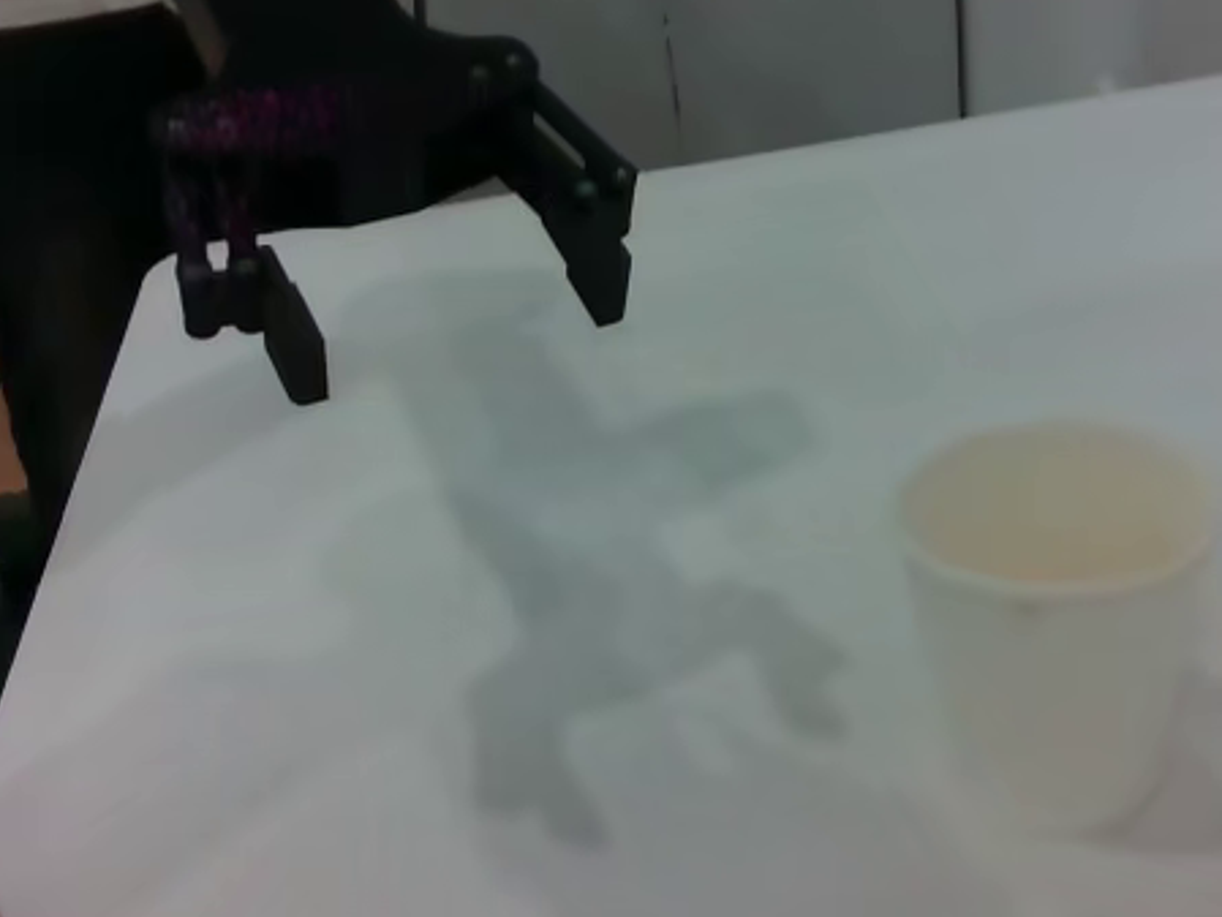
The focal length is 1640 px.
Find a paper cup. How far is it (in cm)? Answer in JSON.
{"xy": [1054, 537], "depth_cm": 41.2}
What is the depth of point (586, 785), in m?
0.442
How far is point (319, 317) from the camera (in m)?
0.695
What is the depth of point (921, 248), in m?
0.699
